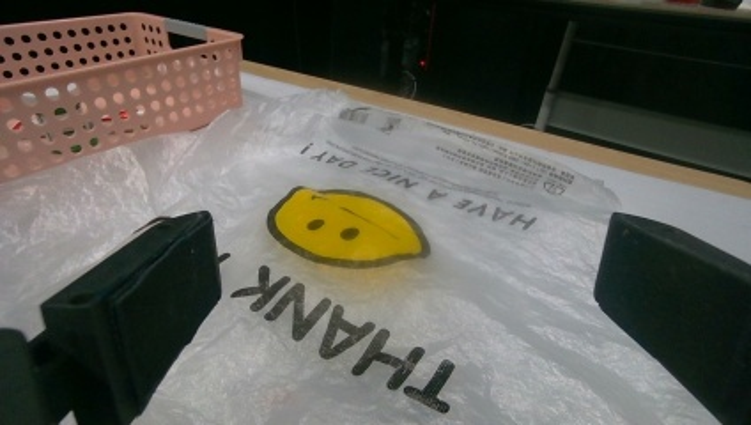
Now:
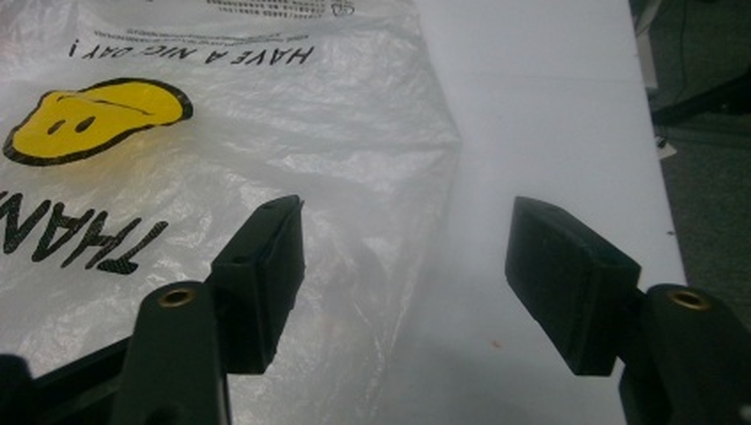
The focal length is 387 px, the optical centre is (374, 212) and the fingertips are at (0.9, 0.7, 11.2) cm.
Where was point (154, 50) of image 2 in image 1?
[381, 172]
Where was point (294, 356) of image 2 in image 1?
out of view
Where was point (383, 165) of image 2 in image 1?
[644, 367]
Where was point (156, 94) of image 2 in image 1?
[393, 218]
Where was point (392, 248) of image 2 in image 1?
out of view
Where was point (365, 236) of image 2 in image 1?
out of view
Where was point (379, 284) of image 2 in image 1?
out of view
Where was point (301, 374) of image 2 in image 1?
out of view
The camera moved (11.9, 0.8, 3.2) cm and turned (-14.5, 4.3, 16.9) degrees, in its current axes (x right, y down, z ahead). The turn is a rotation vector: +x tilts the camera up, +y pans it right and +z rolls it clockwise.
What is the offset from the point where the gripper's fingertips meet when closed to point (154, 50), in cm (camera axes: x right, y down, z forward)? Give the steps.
Same point in image 1: (381, 172)
Lens distortion: small
With the camera's turn undone = (381, 172) rotated by (14.5, -4.3, -16.9) degrees = (324, 73)
Disparity in x = 324 - 154 = 170 px
Pixels from centre = 324 - 374 = -50 px
Depth = (focal length * move right - pixels from centre * move ahead) / disparity = (387 * 11.9 - (-50) * 3.2) / 170 = (4605.3 - (-160)) / 170 = 4765.3 / 170 = 28.0 cm
Right of the camera: about -16.1 cm
Down from the camera: about -11.9 cm
Offset = (right, down, depth) - fingertips = (-16.1, -11.9, 28.0) - (0.9, 0.7, 11.2) = (-17.0, -12.6, 16.8) cm
Is that point where the fingertips would close? no
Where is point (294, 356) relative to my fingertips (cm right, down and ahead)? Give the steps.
Same point in image 1: out of view, so can't triangulate
Depth: about 12.4 cm
Right of the camera = (x - centre x) * depth / focal length = (294 - 374) * 12.4 / 387 = -2.6 cm
Down from the camera = (y - centre y) * depth / focal length = (356 - 212) * 12.4 / 387 = 4.6 cm
Offset = (right, down, depth) - fingertips = (-2.6, 4.6, 12.4) - (0.9, 0.7, 11.2) = (-3.5, 3.9, 1.2) cm
Is that point where the fingertips would close? no
